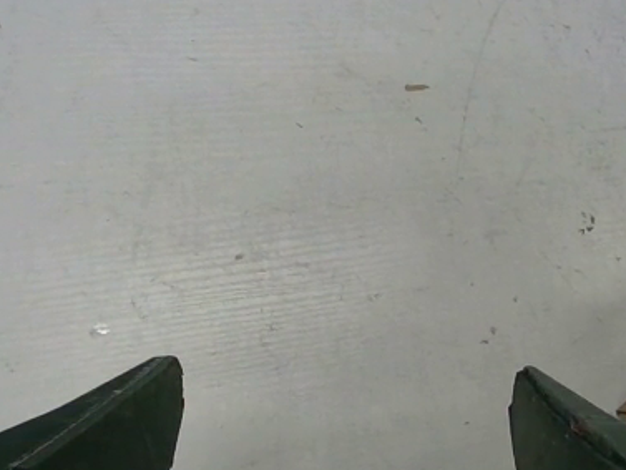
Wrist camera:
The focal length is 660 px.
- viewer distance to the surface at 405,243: 320 millimeters
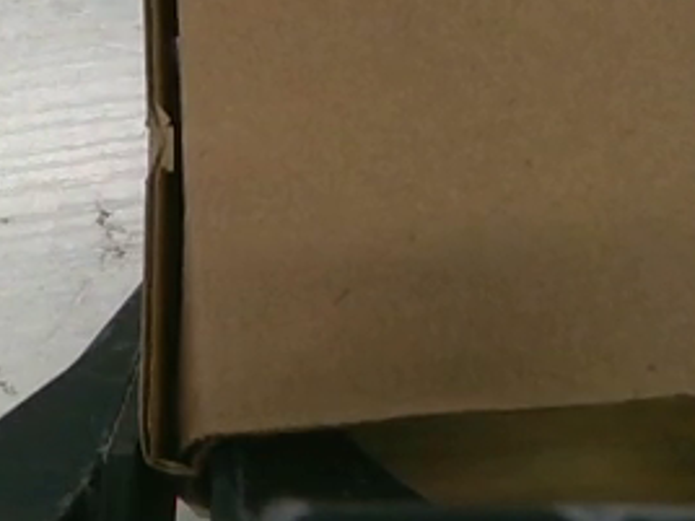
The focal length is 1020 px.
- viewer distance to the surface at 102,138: 196 millimeters
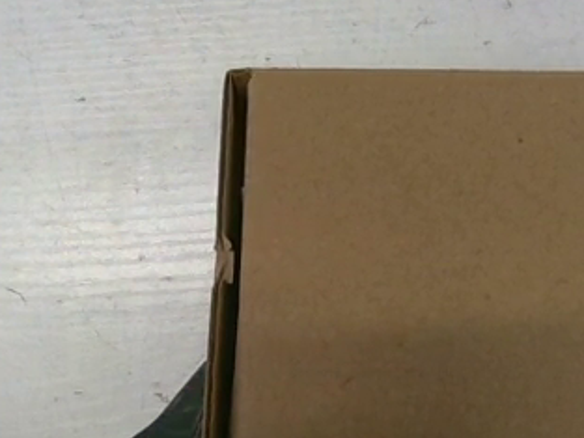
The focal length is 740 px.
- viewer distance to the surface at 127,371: 194 millimeters
